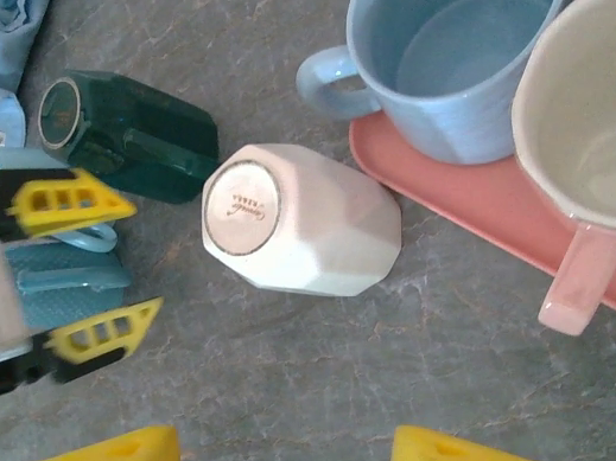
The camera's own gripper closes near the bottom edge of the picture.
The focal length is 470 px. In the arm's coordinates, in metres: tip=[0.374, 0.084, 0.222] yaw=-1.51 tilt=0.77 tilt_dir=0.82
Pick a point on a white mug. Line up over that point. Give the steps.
White mug: pixel (298, 218)
Going straight down, the gripper lands at: (483, 358)
Gap right in the image ≈ -0.056 m
Gap up in the image ≈ 0.069 m
Image right, in the arm's axes = (cos(yaw), sin(yaw)) = (cos(-1.51), sin(-1.51)) = (0.061, -0.998)
Image up, in the arm's axes = (-sin(yaw), cos(yaw)) = (0.998, 0.061)
Move = gap right · image right + gap up · image up = -0.056 · (0.061, -0.998) + 0.069 · (0.998, 0.061) = (0.065, 0.060) m
New position = tip + move = (0.374, 0.084) + (0.065, 0.060) = (0.439, 0.144) m
Distance to move = √(0.065² + 0.060²) = 0.088 m
Lined up before the move (within 0.02 m)? 0.088 ≥ 0.02, so no
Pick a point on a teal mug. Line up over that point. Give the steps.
Teal mug: pixel (78, 273)
Going straight down, the gripper lands at: (483, 358)
Gap right in the image ≈ -0.284 m
Gap up in the image ≈ 0.056 m
Image right, in the arm's axes = (cos(yaw), sin(yaw)) = (cos(-1.51), sin(-1.51)) = (0.061, -0.998)
Image up, in the arm's axes = (-sin(yaw), cos(yaw)) = (0.998, 0.061)
Move = gap right · image right + gap up · image up = -0.284 · (0.061, -0.998) + 0.056 · (0.998, 0.061) = (0.039, 0.287) m
New position = tip + move = (0.374, 0.084) + (0.039, 0.287) = (0.413, 0.371) m
Distance to move = √(0.039² + 0.287²) = 0.290 m
Lined up before the move (within 0.02 m)? 0.290 ≥ 0.02, so no
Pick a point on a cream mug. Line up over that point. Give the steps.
Cream mug: pixel (601, 111)
Going straight down, the gripper lands at: (483, 358)
Gap right in the image ≈ 0.060 m
Gap up in the image ≈ 0.119 m
Image right, in the arm's axes = (cos(yaw), sin(yaw)) = (cos(-1.51), sin(-1.51)) = (0.061, -0.998)
Image up, in the arm's axes = (-sin(yaw), cos(yaw)) = (0.998, 0.061)
Move = gap right · image right + gap up · image up = 0.060 · (0.061, -0.998) + 0.119 · (0.998, 0.061) = (0.122, -0.053) m
New position = tip + move = (0.374, 0.084) + (0.122, -0.053) = (0.496, 0.031) m
Distance to move = √(0.122² + (-0.053)²) = 0.133 m
Lined up before the move (within 0.02 m)? 0.133 ≥ 0.02, so no
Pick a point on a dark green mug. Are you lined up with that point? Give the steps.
Dark green mug: pixel (133, 135)
Going straight down, the gripper lands at: (483, 358)
Gap right in the image ≈ -0.195 m
Gap up in the image ≈ 0.142 m
Image right, in the arm's axes = (cos(yaw), sin(yaw)) = (cos(-1.51), sin(-1.51)) = (0.061, -0.998)
Image up, in the arm's axes = (-sin(yaw), cos(yaw)) = (0.998, 0.061)
Move = gap right · image right + gap up · image up = -0.195 · (0.061, -0.998) + 0.142 · (0.998, 0.061) = (0.130, 0.203) m
New position = tip + move = (0.374, 0.084) + (0.130, 0.203) = (0.504, 0.287) m
Distance to move = √(0.130² + 0.203²) = 0.241 m
Lined up (within 0.02 m)? 0.241 ≥ 0.02, so no
